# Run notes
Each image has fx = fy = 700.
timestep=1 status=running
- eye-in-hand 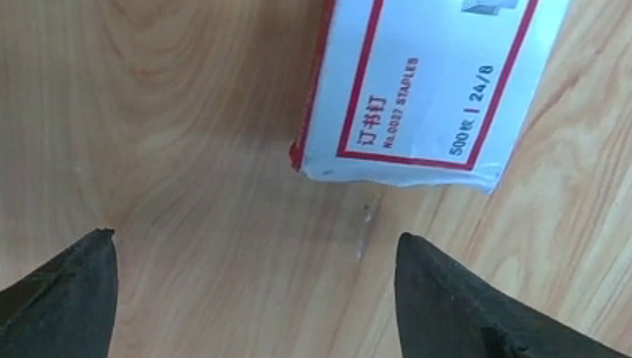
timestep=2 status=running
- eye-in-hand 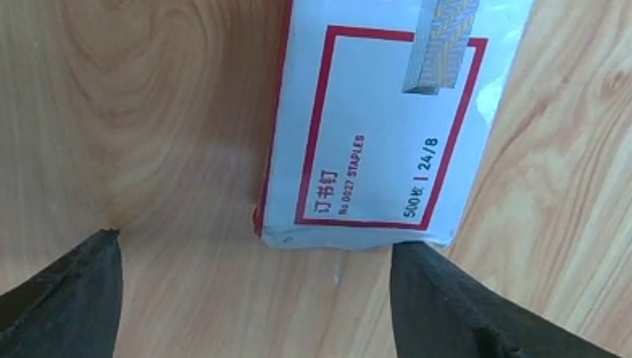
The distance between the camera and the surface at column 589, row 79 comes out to 13.7 centimetres.
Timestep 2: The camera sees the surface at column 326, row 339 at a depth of 17.4 centimetres.
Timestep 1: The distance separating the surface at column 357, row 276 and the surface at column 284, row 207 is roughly 2.7 centimetres.
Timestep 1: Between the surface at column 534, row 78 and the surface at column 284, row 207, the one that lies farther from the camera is the surface at column 284, row 207.
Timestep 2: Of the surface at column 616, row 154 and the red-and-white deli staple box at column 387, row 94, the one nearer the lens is the red-and-white deli staple box at column 387, row 94.
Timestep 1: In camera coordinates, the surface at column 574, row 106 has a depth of 14.3 centimetres.
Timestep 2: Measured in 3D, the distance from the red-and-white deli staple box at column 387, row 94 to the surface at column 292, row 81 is 1.7 centimetres.
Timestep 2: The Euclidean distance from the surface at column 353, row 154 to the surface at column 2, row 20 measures 6.6 centimetres.
